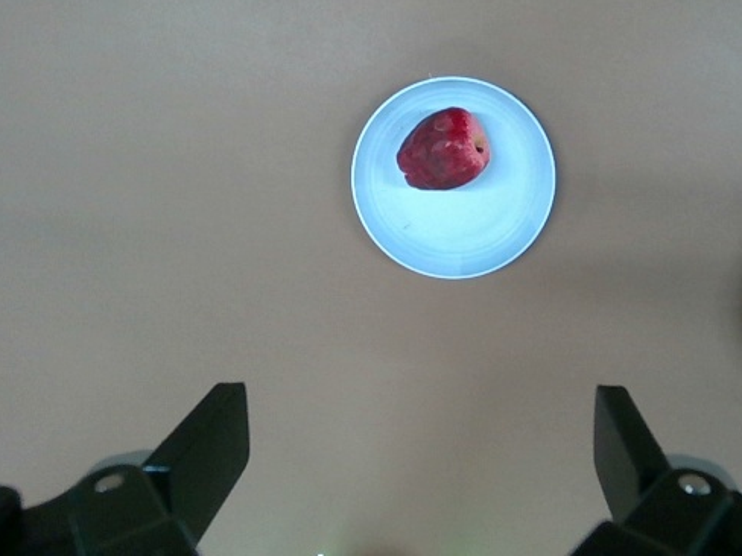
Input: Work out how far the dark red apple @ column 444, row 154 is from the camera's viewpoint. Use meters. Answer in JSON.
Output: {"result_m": 0.523}
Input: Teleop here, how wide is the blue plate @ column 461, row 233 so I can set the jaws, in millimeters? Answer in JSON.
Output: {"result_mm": 199}
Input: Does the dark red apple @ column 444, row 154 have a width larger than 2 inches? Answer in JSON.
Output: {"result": true}
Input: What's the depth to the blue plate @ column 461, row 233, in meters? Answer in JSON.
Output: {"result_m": 0.605}
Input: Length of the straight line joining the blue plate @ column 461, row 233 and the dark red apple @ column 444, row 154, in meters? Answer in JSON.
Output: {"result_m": 0.112}
